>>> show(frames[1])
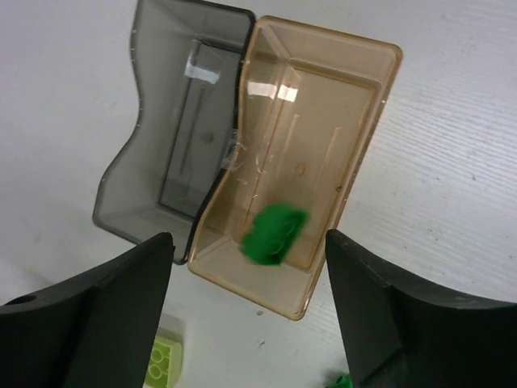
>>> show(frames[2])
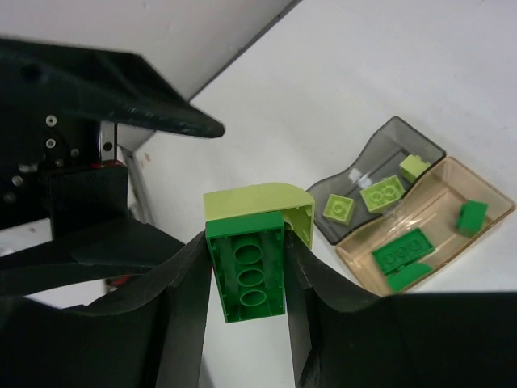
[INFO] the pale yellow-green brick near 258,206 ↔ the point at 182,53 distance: 67.1 centimetres
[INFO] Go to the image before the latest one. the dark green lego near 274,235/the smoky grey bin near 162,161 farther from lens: the smoky grey bin
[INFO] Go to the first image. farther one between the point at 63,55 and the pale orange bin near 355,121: the point at 63,55
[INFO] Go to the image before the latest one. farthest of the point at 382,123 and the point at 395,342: the point at 382,123
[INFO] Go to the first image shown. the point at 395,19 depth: 21.0 centimetres
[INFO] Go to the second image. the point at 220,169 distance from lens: 57.7 centimetres
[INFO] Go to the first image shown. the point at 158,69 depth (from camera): 23.1 centimetres
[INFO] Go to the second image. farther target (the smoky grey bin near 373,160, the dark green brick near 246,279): the smoky grey bin
